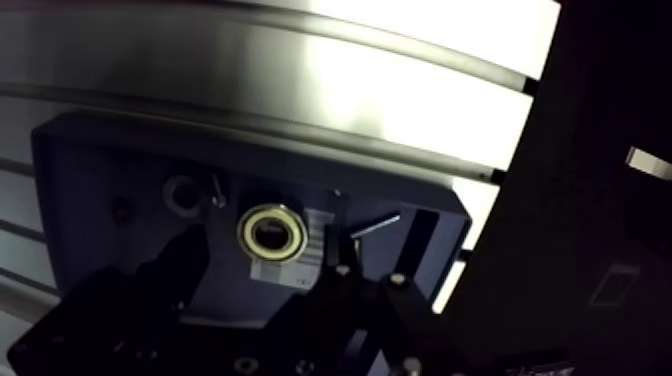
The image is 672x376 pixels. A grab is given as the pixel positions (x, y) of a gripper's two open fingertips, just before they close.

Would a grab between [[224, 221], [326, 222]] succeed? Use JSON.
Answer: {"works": true}

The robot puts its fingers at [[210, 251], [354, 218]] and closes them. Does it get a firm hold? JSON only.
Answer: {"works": true}

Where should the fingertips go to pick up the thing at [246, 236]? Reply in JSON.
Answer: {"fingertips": [[268, 186], [277, 265]]}

